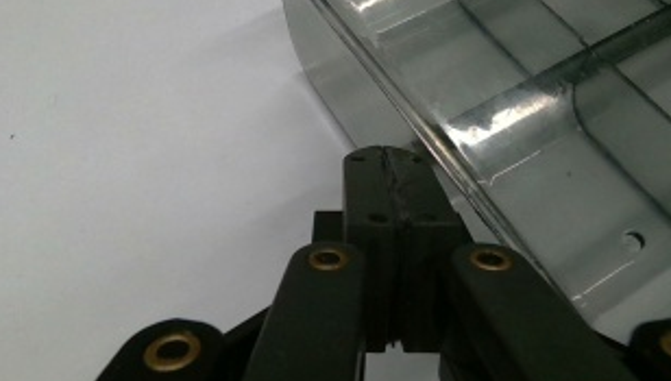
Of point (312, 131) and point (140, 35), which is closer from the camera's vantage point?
point (312, 131)

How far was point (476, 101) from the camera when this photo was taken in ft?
0.498

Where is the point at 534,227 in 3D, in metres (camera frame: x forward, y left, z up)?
(0.131, -0.056, -0.010)

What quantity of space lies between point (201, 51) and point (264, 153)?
5.0cm

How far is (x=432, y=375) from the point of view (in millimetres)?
115

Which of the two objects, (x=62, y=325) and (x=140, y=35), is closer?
(x=62, y=325)

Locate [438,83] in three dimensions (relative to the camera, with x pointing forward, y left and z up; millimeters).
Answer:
(157, -35, 36)

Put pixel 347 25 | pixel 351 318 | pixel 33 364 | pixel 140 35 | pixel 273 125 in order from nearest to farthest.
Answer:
pixel 351 318, pixel 347 25, pixel 33 364, pixel 273 125, pixel 140 35

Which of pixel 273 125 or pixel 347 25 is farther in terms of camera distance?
pixel 273 125

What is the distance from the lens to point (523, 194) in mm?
135

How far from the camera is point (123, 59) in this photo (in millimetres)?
167

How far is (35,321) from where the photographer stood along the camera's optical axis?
5.05 inches

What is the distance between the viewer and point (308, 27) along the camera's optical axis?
0.122m

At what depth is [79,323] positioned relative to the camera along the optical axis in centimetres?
12.7

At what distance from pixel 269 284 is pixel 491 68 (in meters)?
0.102

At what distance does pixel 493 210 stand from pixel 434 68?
0.088m

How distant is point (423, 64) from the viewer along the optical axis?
16.1 cm

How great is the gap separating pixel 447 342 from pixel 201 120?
0.356ft

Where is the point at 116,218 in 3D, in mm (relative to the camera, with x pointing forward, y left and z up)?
(140, 64, -8)

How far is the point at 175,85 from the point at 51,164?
0.150ft

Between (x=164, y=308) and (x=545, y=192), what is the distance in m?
0.111

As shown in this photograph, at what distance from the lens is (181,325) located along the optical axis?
64 millimetres

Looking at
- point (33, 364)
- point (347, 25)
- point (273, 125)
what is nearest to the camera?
point (347, 25)
